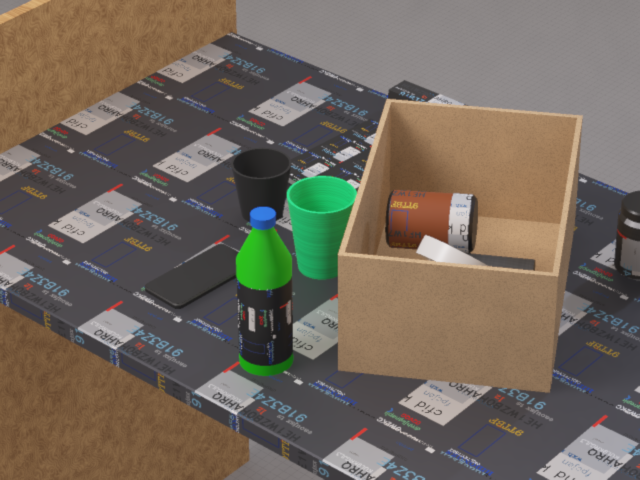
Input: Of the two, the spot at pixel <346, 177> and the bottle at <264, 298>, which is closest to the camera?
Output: The bottle at <264, 298>
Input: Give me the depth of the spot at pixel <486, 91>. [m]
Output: 4.94m
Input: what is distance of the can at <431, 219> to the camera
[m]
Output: 2.62m
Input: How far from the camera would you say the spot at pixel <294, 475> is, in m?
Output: 3.77m
